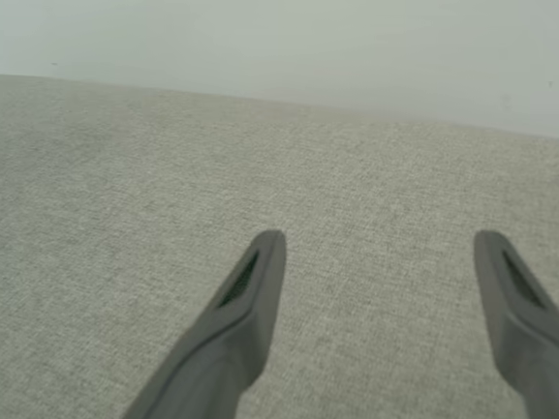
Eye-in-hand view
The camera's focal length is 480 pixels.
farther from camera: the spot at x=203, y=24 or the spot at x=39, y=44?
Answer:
the spot at x=39, y=44
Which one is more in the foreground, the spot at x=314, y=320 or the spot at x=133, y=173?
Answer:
the spot at x=314, y=320
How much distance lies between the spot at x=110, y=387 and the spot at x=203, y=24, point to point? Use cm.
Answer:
roughly 48.5 cm
